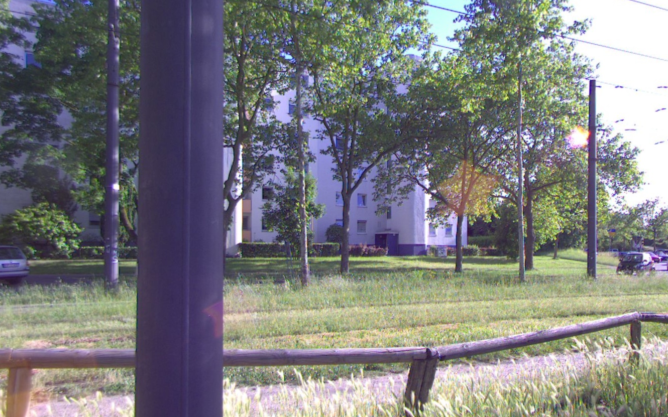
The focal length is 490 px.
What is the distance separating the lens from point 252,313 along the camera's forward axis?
9539 millimetres

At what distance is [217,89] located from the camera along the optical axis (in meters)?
2.01

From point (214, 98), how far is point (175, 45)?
23cm

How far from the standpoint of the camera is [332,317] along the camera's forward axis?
8957 mm

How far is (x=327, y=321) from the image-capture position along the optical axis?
8.45 metres

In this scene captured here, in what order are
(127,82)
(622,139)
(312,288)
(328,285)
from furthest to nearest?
(622,139) → (328,285) → (312,288) → (127,82)

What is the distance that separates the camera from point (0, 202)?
1479 inches

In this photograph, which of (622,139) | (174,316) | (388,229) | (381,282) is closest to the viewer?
(174,316)

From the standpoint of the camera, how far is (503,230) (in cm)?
4722

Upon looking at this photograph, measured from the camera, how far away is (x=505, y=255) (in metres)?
47.6

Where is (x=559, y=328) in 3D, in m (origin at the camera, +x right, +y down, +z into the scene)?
(3.47, 1.77, 7.24)

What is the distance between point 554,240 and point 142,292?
206 ft

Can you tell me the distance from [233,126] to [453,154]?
17490 millimetres

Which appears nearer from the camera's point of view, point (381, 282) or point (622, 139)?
point (381, 282)

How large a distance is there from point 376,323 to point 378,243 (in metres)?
45.8

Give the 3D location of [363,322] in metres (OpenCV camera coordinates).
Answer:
(0.53, 1.92, 8.57)

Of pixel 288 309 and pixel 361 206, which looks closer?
pixel 288 309

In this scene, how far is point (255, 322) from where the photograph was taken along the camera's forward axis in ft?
26.6

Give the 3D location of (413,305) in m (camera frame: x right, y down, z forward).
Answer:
(1.60, 1.89, 9.80)

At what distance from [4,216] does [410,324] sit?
34.6 m

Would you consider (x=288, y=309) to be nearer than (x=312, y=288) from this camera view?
Yes

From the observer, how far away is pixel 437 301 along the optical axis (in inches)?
463

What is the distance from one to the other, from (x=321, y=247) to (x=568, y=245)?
118 feet
